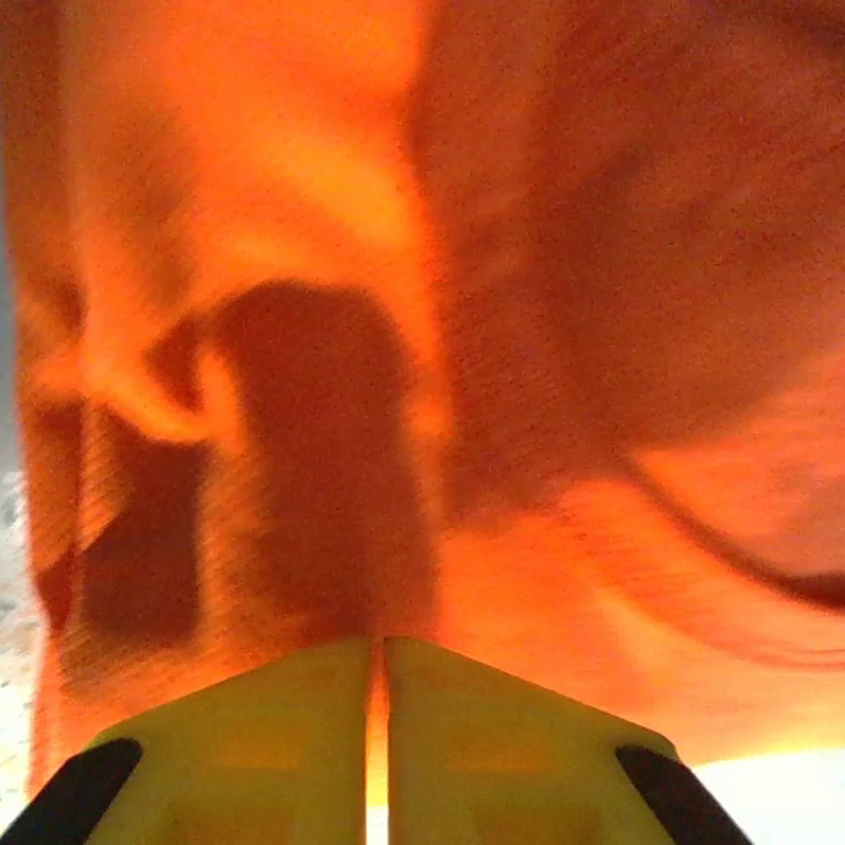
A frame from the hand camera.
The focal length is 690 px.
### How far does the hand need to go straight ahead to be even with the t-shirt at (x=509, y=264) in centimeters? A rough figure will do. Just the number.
2

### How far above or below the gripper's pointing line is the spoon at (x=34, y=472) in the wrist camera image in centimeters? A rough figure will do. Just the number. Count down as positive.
spoon not found

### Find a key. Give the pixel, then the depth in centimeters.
no key in view

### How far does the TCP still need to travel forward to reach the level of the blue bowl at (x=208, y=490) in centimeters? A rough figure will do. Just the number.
can't see any blue bowl

